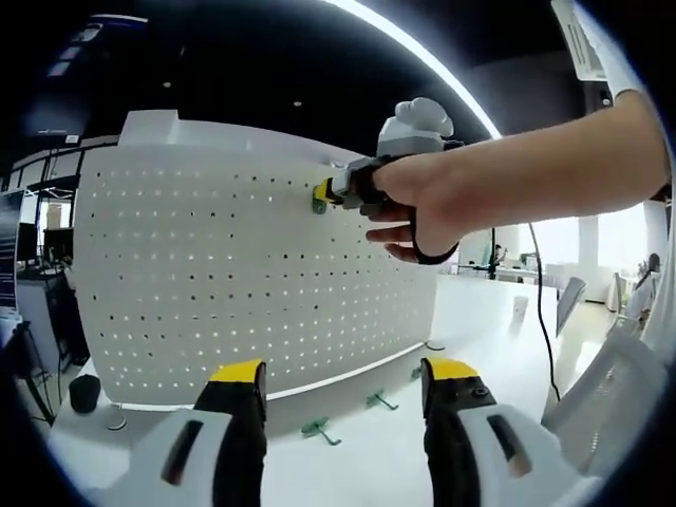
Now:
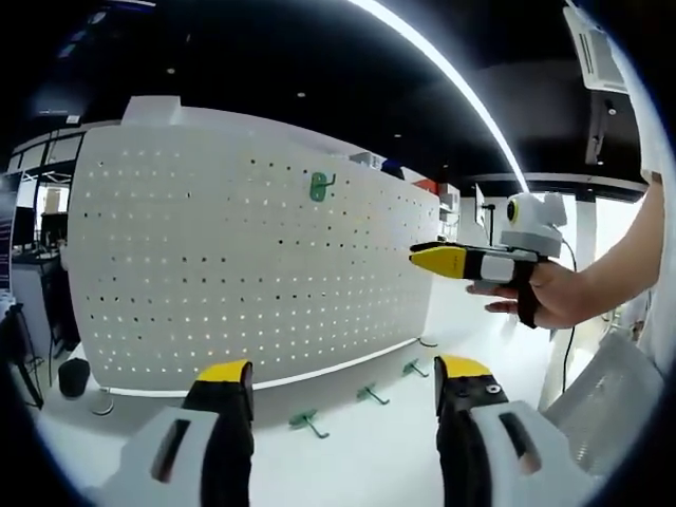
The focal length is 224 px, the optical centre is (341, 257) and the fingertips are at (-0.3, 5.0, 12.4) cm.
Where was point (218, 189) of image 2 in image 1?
[221, 206]
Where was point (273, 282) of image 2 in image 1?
[280, 295]
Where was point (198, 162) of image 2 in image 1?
[200, 180]
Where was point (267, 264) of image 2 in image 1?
[274, 278]
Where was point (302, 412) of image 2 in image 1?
[314, 421]
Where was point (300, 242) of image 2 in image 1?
[305, 255]
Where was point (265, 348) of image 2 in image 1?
[275, 360]
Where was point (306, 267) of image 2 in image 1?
[312, 279]
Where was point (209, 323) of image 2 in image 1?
[219, 338]
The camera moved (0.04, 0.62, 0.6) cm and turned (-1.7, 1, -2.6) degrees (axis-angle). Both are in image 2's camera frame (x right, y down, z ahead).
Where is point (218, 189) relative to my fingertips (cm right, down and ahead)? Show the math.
In image 1: (221, 206)
Lens distortion: too large to triangulate
Depth ≈ 23.5 cm
Right of the camera ≈ -15.1 cm
Down from the camera ≈ -8.4 cm
From the fingertips = (right, down, depth) − fingertips = (-15.1, -8.4, 23.5) − (-0.3, 5.0, 12.4) = (-14.8, -13.4, 11.1) cm
Would closing now pinch that exact spot? no
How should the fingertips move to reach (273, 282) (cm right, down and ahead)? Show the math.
In image 1: (280, 295)
Lens distortion: small
Corrected for the turn = (280, 295) rotated by (1.7, -1, 2.6) degrees = (275, 285)
Shift in y = 285 − 282 = 3 px, too small to triangulate
Depth ≈ 29.6 cm
Right of the camera ≈ -9.4 cm
Down from the camera ≈ 3.4 cm
From the fingertips = (right, down, depth) − fingertips = (-9.4, 3.4, 29.6) − (-0.3, 5.0, 12.4) = (-9.1, -1.6, 17.2) cm
Would closing now pinch that exact spot? no
